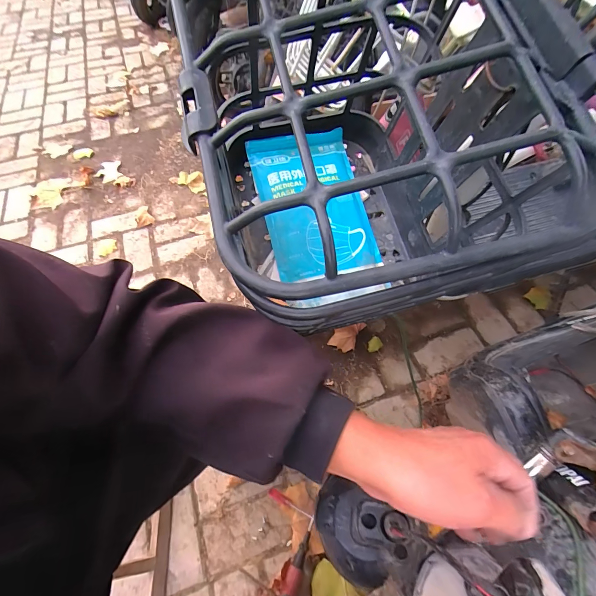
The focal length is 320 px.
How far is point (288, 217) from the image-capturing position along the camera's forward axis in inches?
15.76

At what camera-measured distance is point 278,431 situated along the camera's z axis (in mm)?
225

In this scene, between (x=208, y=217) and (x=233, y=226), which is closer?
(x=233, y=226)

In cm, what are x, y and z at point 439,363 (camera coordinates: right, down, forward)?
(37.1, 17.2, 84.1)

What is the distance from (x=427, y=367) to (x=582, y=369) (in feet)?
1.027

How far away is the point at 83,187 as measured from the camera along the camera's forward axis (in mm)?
1250

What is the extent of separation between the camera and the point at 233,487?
700 mm

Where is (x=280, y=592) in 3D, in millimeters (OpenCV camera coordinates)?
(-33, 538, 584)

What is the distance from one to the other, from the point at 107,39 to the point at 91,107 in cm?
82.3

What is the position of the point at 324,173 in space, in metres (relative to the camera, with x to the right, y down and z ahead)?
(0.035, -0.165, 0.424)

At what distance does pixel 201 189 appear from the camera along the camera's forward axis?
1237 millimetres

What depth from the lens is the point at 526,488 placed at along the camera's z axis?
244mm

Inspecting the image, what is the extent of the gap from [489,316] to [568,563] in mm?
660

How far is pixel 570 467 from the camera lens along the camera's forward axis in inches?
16.11

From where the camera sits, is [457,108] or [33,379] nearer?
[33,379]

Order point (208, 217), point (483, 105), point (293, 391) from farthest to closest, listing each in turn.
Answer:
1. point (208, 217)
2. point (483, 105)
3. point (293, 391)

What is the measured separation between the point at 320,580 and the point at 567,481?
47.2 centimetres

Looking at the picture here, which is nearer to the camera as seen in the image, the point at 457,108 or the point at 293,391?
the point at 293,391

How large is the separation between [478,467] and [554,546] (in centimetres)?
26.8

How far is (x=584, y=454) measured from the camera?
40.0 centimetres

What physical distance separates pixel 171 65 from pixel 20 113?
31.90 inches

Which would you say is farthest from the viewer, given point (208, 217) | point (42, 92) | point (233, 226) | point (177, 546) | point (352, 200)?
point (42, 92)

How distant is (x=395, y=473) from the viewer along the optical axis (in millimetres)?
215
